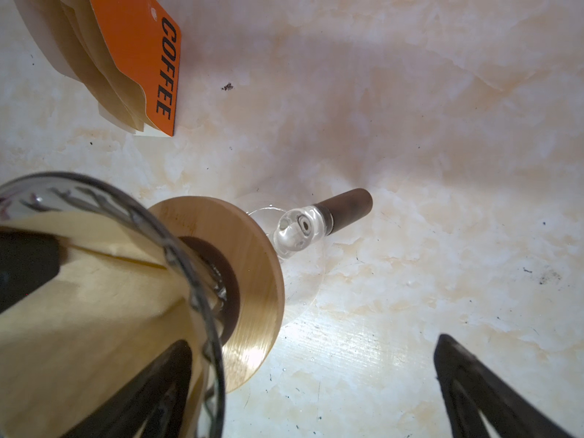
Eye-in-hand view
Operator: in the cam frame, jaws up or down toward the orange COFFEE tag near (141, 64)
[A] down [B] up
Robot: B
Operator: Which way is the orange COFFEE tag near (141, 64), left or right of the gripper jaws?
[A] left [B] right
Robot: A
Operator: Question for the scene: gripper goes 300 millimetres ahead in its facing direction — is the orange COFFEE tag near (141, 64) still beyond it?
[A] Yes [B] No
Robot: B
